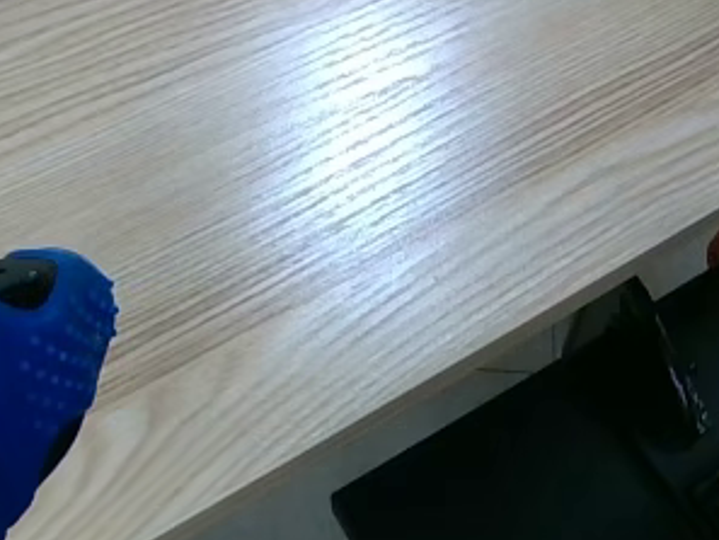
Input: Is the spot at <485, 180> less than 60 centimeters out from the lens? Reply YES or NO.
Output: YES
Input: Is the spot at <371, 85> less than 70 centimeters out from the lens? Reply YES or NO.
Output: YES
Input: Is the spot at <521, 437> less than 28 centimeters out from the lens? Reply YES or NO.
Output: NO
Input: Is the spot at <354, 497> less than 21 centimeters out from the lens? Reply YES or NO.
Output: NO
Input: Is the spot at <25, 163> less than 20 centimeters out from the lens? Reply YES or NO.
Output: NO
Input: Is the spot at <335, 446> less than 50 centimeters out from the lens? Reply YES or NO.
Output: YES
